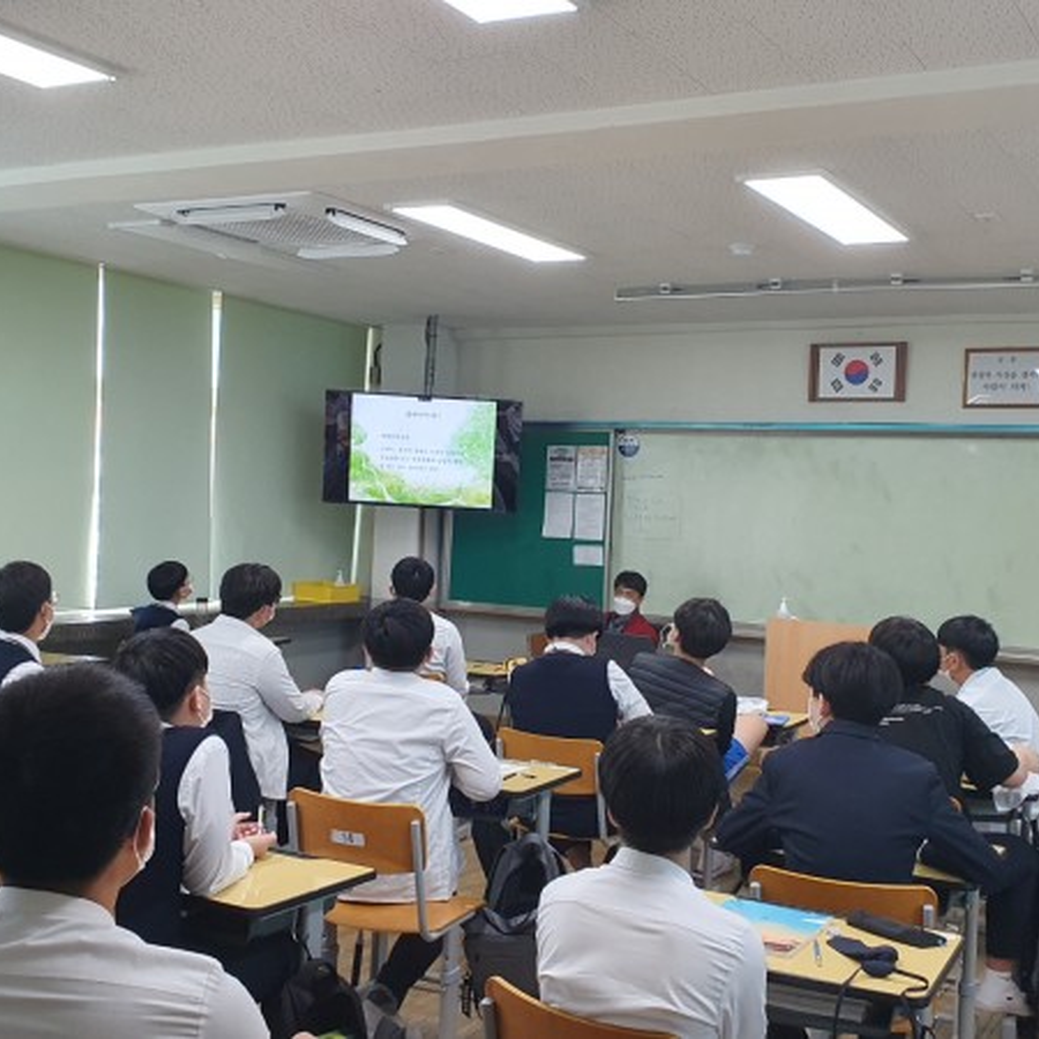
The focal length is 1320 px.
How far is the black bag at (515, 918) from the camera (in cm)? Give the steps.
Edge pixels: (520, 835), (481, 998)
True span ≈ 38.4 cm
Span in pixels = √((520 - 481)² + (998 - 835)²) = 168 px
Depth = focal length · true span / span in pixels = 1320 · 38.4 / 168 = 301.7 cm
